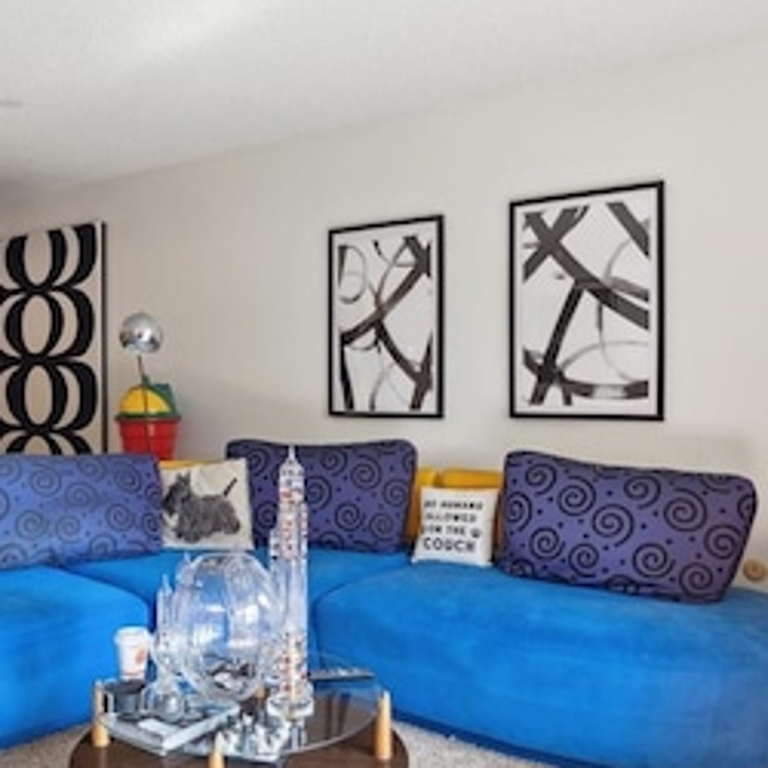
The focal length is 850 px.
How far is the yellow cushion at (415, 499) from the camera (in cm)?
351.2
